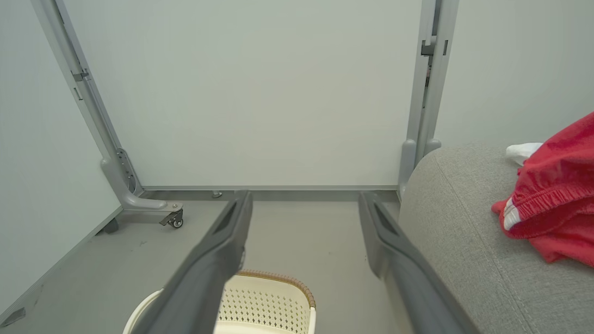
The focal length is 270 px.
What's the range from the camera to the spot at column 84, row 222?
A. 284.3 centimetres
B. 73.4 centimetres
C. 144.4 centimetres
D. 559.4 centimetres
B
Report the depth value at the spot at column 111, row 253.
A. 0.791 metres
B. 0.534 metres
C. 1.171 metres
A
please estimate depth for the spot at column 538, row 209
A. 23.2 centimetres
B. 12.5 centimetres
A
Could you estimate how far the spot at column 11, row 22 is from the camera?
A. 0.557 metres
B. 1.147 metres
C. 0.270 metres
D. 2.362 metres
A
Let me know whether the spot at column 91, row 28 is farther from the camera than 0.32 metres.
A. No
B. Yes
B
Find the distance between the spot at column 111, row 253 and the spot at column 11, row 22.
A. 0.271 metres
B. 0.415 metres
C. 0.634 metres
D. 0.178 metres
C
